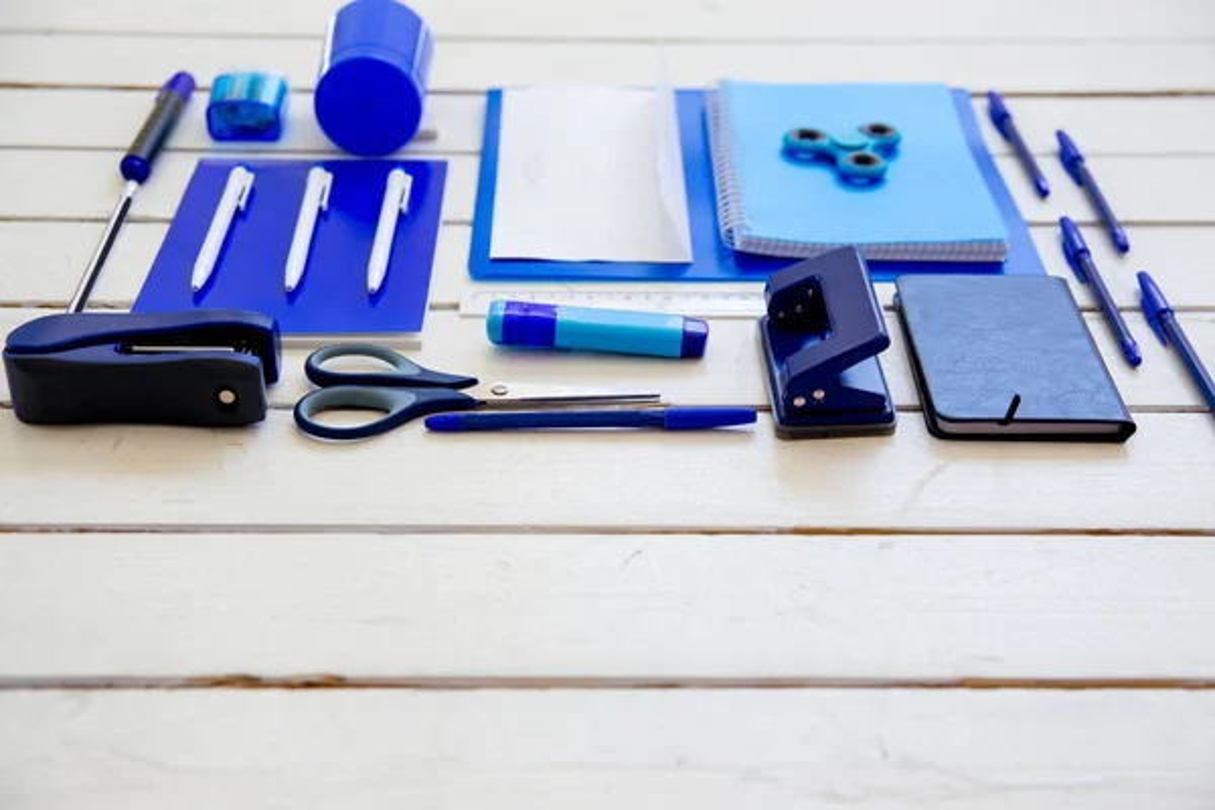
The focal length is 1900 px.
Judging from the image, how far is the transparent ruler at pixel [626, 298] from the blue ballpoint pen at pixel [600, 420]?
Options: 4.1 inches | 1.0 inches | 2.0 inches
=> 4.1 inches
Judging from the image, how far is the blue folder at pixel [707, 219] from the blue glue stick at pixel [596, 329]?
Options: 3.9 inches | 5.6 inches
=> 5.6 inches
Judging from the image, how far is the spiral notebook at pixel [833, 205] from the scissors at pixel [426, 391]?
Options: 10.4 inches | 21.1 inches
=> 10.4 inches
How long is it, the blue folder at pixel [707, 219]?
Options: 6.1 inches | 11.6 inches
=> 11.6 inches
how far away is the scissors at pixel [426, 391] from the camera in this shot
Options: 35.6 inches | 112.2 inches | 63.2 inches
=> 35.6 inches
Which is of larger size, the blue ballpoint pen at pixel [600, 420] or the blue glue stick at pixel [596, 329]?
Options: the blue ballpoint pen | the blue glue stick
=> the blue ballpoint pen
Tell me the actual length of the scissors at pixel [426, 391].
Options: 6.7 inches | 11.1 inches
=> 6.7 inches
